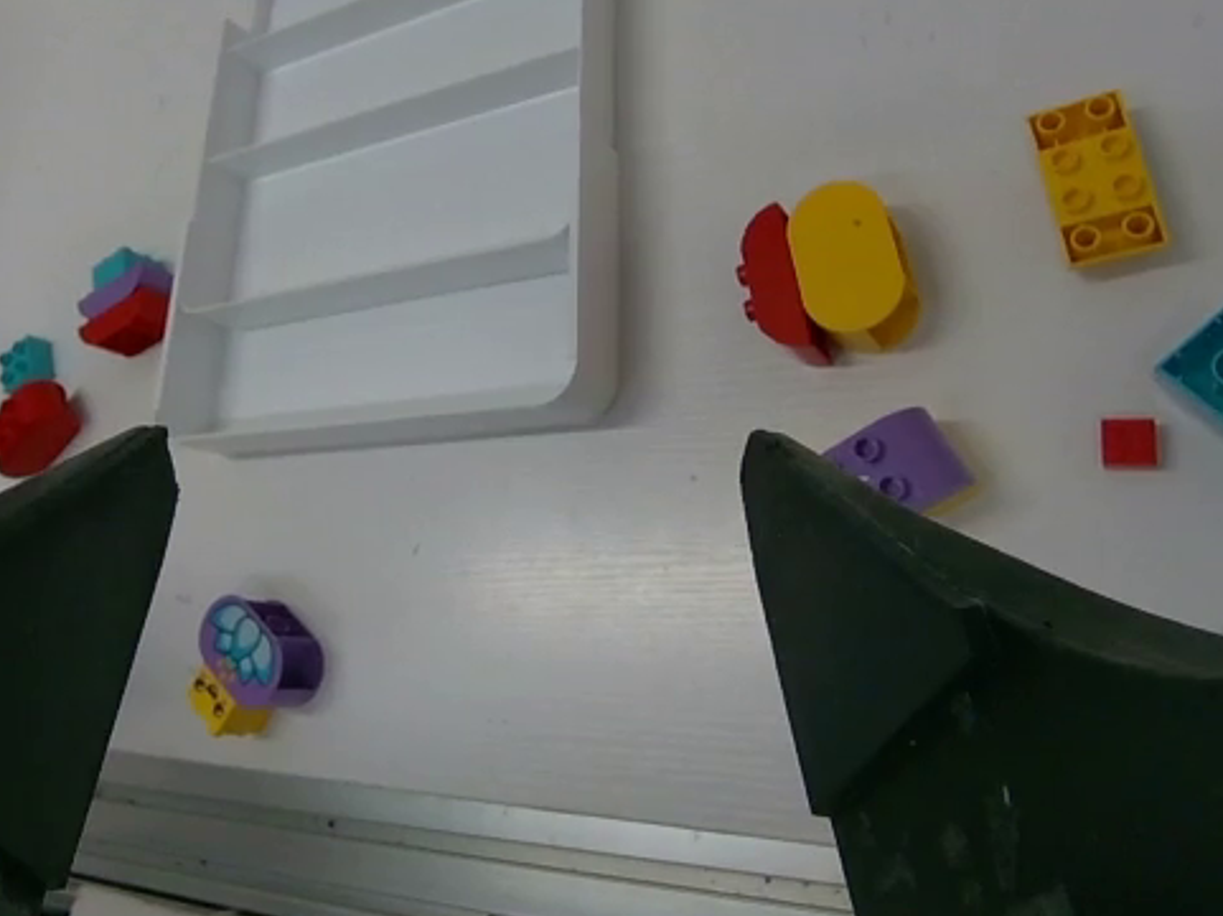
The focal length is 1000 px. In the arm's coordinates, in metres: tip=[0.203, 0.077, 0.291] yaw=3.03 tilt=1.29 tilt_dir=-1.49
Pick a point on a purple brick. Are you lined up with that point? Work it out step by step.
Purple brick: at (896, 456)
Where the gripper would land, going straight down: (897, 601)
Gap right in the image ≈ 0.014 m
Gap up in the image ≈ 0.046 m
Image right, in the arm's axes = (cos(yaw), sin(yaw)) = (cos(3.03), sin(3.03)) = (-0.994, 0.111)
Image up, in the arm's axes = (-sin(yaw), cos(yaw)) = (-0.111, -0.994)
Move = gap right * image right + gap up * image up = 0.014 * (-0.994, 0.111) + 0.046 * (-0.111, -0.994) = (-0.019, -0.044) m
Target = tip + move = (0.203, 0.077) + (-0.019, -0.044) = (0.184, 0.033) m
Length of the move = sqrt((-0.019)^2 + (-0.044)^2) = 0.048 m
Lined up (within 0.02 m)? 0.048 >= 0.02, so no
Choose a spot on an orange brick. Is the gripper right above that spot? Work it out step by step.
Orange brick: at (1097, 181)
Where the gripper would land, going straight down: (897, 601)
Gap right in the image ≈ 0.091 m
Gap up in the image ≈ 0.138 m
Image right, in the arm's axes = (cos(yaw), sin(yaw)) = (cos(3.03), sin(3.03)) = (-0.994, 0.111)
Image up, in the arm's axes = (-sin(yaw), cos(yaw)) = (-0.111, -0.994)
Move = gap right * image right + gap up * image up = 0.091 * (-0.994, 0.111) + 0.138 * (-0.111, -0.994) = (-0.106, -0.127) m
Target = tip + move = (0.203, 0.077) + (-0.106, -0.127) = (0.097, -0.050) m
Length of the move = sqrt((-0.106)^2 + (-0.127)^2) = 0.165 m
Lined up (within 0.02 m)? 0.165 >= 0.02, so no
